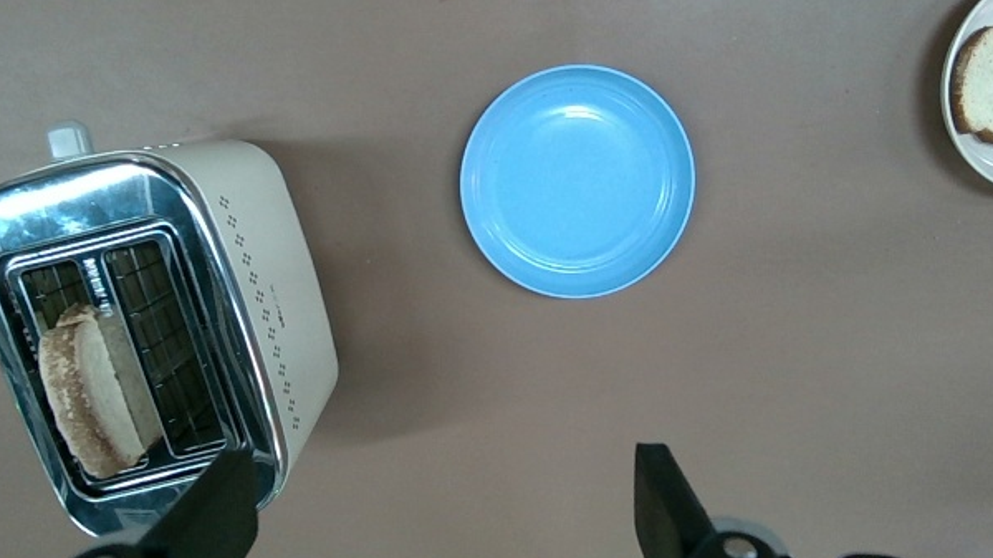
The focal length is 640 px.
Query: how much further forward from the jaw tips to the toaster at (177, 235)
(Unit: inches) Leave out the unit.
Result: 8.8
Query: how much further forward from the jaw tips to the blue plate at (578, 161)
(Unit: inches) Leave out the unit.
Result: 15.7
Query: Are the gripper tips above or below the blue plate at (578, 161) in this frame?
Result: below
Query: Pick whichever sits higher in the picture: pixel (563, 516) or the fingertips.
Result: the fingertips
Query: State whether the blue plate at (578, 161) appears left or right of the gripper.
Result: right
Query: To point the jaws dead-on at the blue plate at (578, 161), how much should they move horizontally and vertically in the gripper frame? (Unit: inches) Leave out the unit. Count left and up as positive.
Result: -3.4, 3.0
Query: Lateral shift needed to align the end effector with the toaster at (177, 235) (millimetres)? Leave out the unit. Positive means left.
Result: 178
